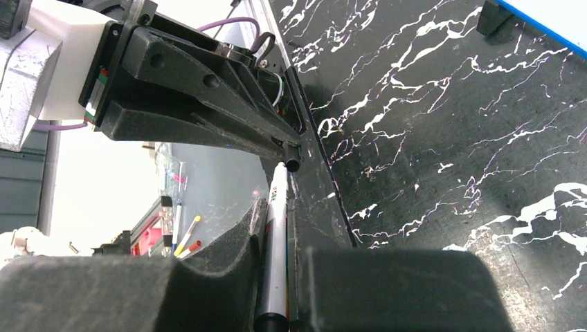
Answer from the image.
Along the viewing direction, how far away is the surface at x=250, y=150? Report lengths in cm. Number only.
21.5
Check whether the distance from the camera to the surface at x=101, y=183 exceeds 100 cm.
yes
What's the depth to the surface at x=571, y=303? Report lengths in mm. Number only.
223
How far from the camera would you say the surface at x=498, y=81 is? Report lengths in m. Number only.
0.277
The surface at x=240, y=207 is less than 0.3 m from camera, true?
no
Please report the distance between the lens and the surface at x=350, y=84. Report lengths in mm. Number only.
405
